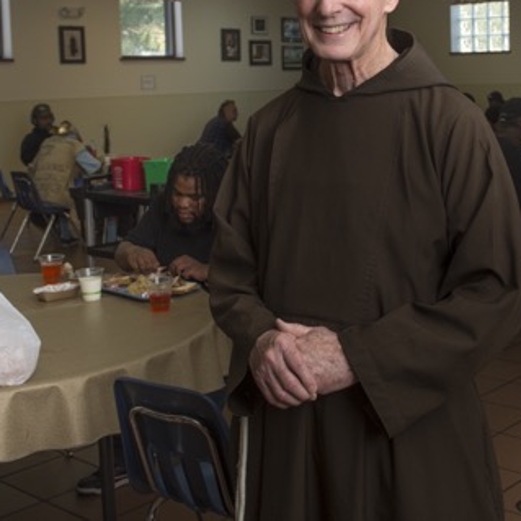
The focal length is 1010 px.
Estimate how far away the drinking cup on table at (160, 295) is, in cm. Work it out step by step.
Edges: (162, 272), (159, 313)
True size ~ 12.2 cm
Size in pixels = sqrt((162 - 159)**2 + (313 - 272)**2) = 41 px
Depth = focal length * true size / size in pixels = 1010 * 12.2 / 41 = 300.5 cm
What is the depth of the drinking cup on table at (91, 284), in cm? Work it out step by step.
Edges: (89, 266), (89, 301)
True size ~ 11.0 cm
Size in pixels = 301 - 266 = 35 px
Depth = focal length * true size / size in pixels = 1010 * 11.0 / 35 = 317.4 cm
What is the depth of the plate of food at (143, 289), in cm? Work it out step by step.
Edges: (103, 286), (199, 288)
True size ~ 31.1 cm
Size in pixels = sqrt((199 - 103)**2 + (288 - 286)**2) = 96 px
Depth = focal length * true size / size in pixels = 1010 * 31.1 / 96 = 327.2 cm
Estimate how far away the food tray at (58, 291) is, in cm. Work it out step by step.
Edges: (33, 295), (78, 288)
True size ~ 14.3 cm
Size in pixels = sqrt((78 - 33)**2 + (295 - 288)**2) = 46 px
Depth = focal length * true size / size in pixels = 1010 * 14.3 / 46 = 314.0 cm
